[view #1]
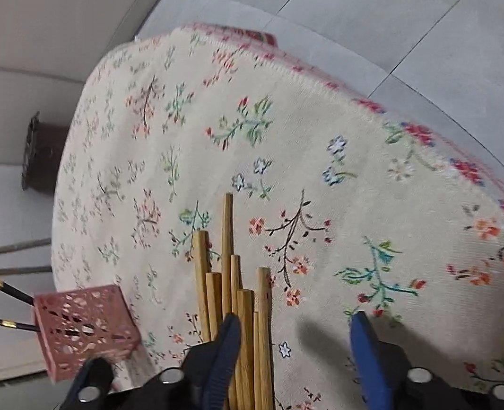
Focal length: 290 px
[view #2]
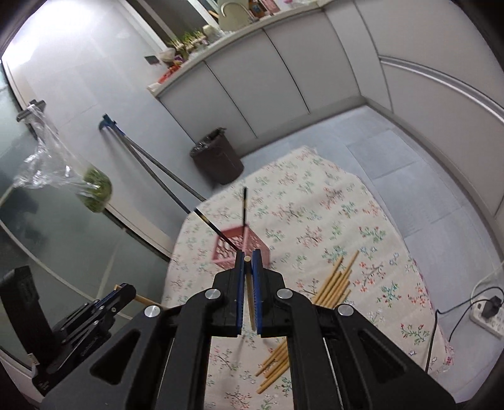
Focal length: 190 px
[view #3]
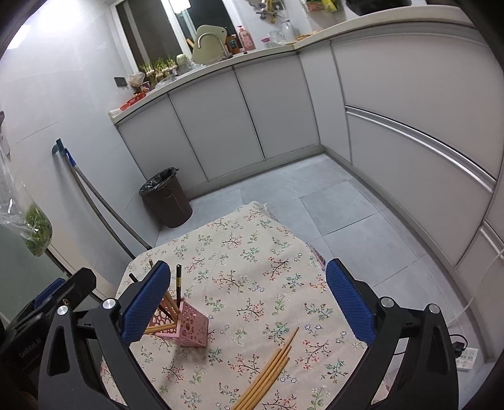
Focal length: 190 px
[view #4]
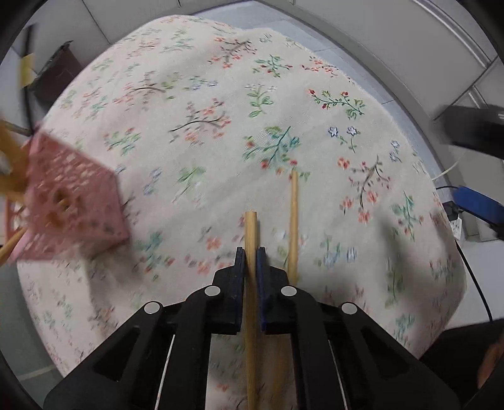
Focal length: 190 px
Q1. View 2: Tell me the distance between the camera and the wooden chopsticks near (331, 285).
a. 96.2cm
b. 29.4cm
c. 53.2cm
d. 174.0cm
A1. b. 29.4cm

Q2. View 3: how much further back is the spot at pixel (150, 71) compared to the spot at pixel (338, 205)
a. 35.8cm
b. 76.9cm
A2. a. 35.8cm

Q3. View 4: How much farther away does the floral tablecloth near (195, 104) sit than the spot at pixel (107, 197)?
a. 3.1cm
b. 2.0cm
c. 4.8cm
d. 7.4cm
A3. a. 3.1cm

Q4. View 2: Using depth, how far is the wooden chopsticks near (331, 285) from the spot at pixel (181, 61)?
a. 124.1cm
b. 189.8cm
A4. b. 189.8cm

